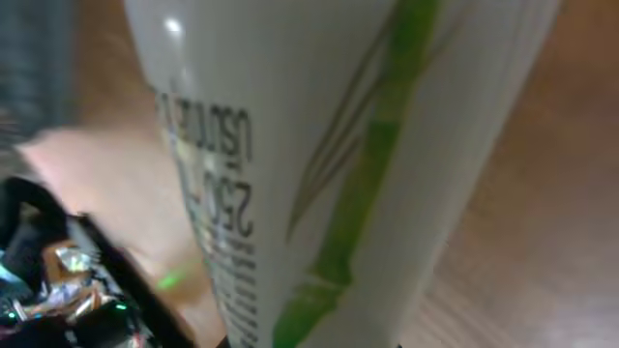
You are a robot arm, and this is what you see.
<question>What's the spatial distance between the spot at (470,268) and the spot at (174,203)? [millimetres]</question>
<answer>277</answer>
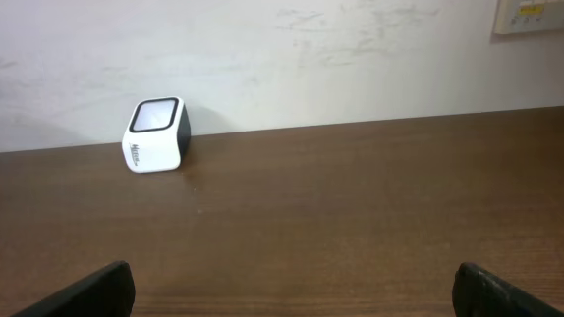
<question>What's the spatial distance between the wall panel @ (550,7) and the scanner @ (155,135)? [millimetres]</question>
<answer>671</answer>
